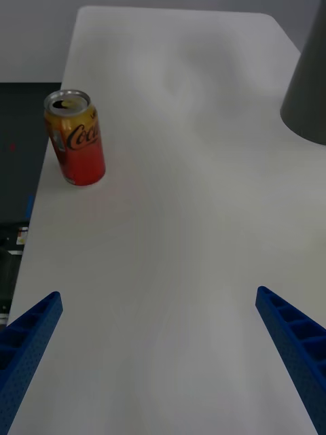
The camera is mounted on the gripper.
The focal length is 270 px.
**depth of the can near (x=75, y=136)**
Somewhere near 32cm.

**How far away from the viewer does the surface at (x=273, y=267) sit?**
35cm from the camera.

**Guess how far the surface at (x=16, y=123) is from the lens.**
It's 158cm away.

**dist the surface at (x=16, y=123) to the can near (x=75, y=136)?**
roughly 155cm

